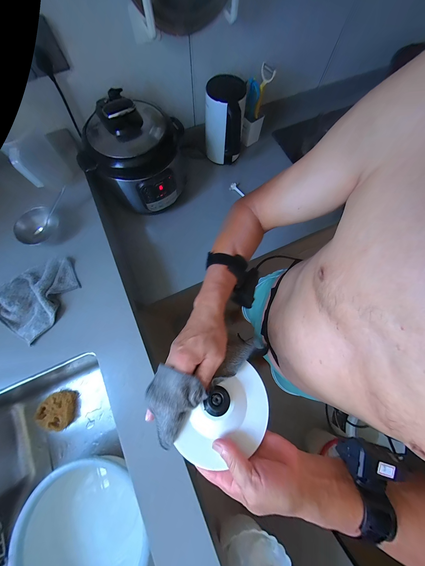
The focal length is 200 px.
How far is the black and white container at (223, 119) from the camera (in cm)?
76.1
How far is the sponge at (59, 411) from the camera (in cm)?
60.4
